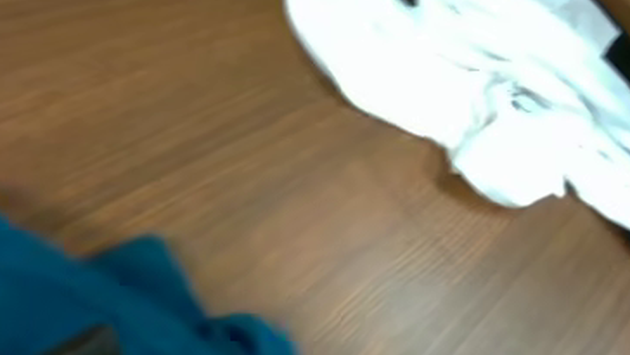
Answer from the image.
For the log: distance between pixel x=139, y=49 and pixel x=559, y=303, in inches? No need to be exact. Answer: 12
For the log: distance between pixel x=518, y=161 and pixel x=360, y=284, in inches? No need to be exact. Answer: 6
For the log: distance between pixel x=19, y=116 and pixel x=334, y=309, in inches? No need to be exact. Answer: 7
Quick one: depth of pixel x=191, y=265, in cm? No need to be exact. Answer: 29
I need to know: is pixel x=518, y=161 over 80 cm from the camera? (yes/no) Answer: no
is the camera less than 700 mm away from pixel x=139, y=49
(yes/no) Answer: yes
